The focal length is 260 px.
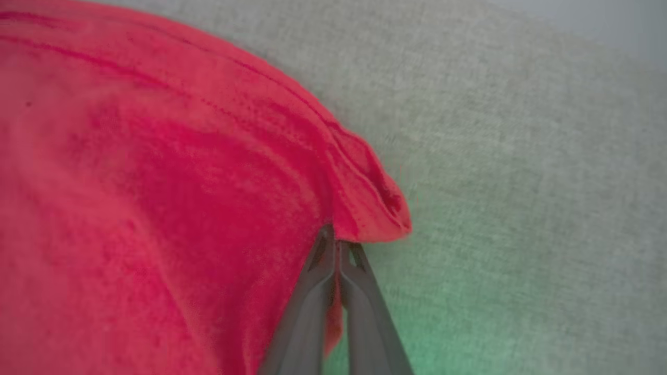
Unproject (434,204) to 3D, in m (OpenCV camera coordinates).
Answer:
(0.038, 0.007, 0.096)

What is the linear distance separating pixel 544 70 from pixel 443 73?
0.041 meters

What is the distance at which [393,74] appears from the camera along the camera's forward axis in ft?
0.324

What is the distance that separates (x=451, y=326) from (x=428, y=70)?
9.6 centimetres

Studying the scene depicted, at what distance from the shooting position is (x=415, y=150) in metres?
0.097

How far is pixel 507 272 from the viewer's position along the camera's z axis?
0.094 m

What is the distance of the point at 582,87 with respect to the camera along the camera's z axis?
0.322ft

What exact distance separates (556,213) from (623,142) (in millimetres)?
41

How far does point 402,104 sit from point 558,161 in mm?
63

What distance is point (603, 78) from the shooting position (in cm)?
9.9

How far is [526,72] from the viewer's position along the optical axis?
0.098m

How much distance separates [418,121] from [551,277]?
0.251 ft

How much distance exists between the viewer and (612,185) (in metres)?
0.095

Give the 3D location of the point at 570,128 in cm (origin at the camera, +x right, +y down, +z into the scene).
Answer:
(9.1, -2.2, 9.7)

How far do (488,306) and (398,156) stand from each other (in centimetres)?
6.4

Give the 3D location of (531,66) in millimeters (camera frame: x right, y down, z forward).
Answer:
(77, -47, 98)

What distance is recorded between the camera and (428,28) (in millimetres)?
99

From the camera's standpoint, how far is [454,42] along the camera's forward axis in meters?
0.098
